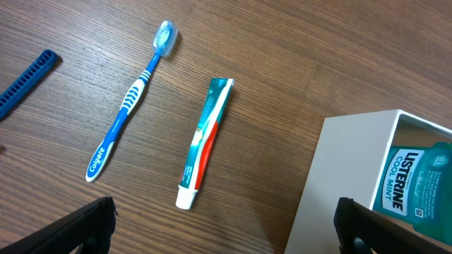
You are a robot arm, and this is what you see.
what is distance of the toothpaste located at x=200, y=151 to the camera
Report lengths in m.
About 0.235 meters.

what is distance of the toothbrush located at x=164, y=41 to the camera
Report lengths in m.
About 0.233 meters.

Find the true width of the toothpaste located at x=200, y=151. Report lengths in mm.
About 22 millimeters.

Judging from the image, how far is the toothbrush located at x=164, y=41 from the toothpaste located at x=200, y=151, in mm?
About 118 millimeters.

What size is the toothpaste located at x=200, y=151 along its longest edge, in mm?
About 141 millimeters.

